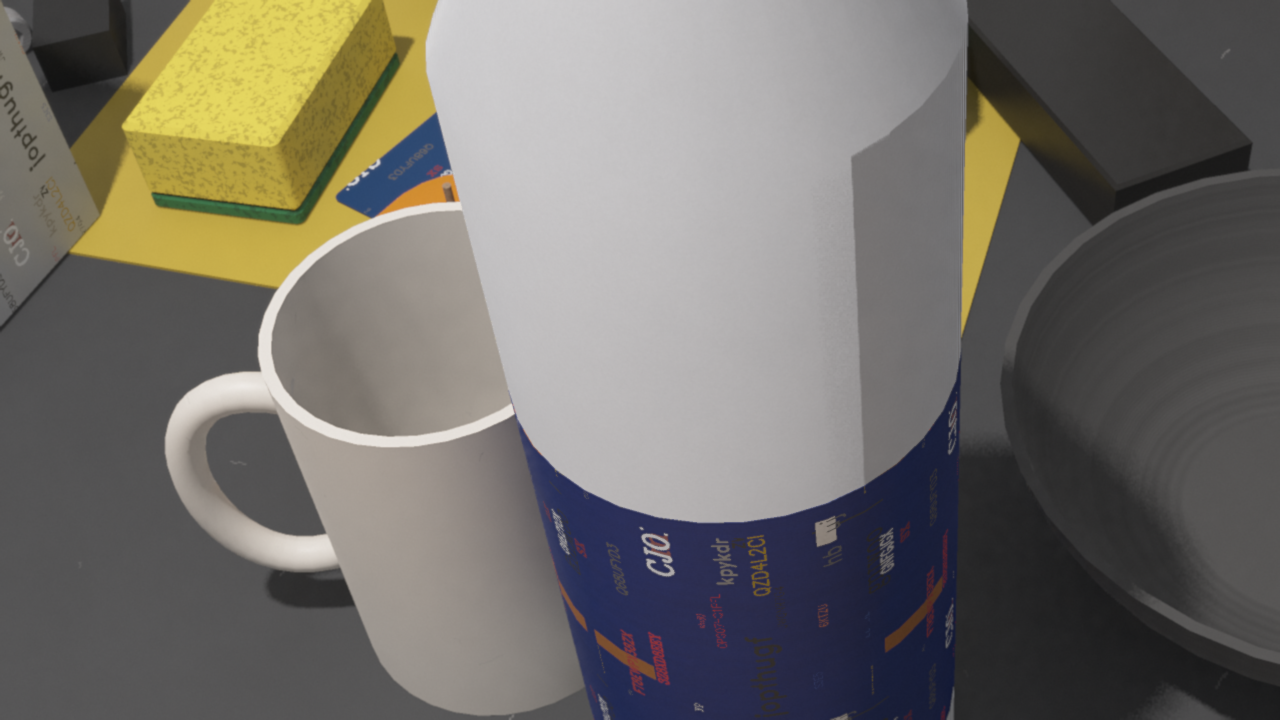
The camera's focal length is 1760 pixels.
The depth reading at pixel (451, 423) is 501 millimetres.
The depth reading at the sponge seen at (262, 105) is 604 millimetres.
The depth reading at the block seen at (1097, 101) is 573 millimetres.
